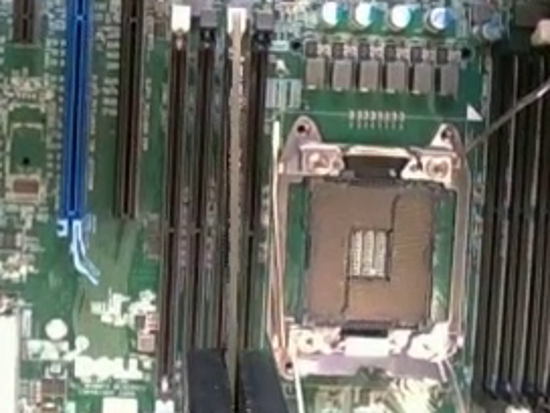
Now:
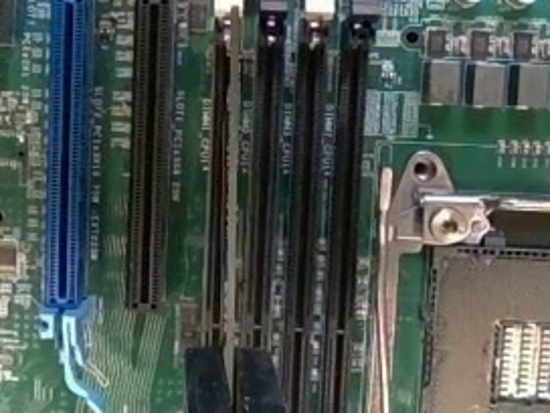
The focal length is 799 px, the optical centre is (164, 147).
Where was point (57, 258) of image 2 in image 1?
[69, 185]
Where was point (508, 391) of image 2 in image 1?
[358, 272]
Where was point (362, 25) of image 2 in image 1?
[264, 37]
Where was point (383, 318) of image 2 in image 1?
[278, 226]
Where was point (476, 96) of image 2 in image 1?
[334, 82]
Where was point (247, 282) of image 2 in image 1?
[191, 202]
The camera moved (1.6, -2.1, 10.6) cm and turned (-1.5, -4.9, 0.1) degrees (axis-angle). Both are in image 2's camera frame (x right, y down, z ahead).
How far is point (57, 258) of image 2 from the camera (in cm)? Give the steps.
Same point in image 1: (69, 185)
Lens distortion: small
Without the rotation = (69, 185) rotated by (1.5, 4.9, -0.1) degrees = (138, 164)
Shift in y = 164 - 258 = -94 px
Pixels from centre = 164 - 147 = 17 px
Depth = (focal length * move down - pixels from centre * move ahead) / shift = (799 * (-2.1) - 17 * 10.6) / (-94) = (-1677.9 - 180.2) / (-94) = -1858.1 / (-94) = 19.8 cm
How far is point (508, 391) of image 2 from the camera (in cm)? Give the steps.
Same point in image 1: (358, 272)
Lens distortion: small
Without the rotation = (358, 272) rotated by (1.5, 4.9, -0.1) degrees = (431, 253)
Shift in y = 253 - 391 = -138 px
Pixels from centre = 253 - 147 = 106 px
Depth = (focal length * move down - pixels from centre * move ahead) / shift = (799 * (-2.1) - 106 * 10.6) / (-138) = (-1677.9 - 1123.6) / (-138) = -2801.5 / (-138) = 20.3 cm
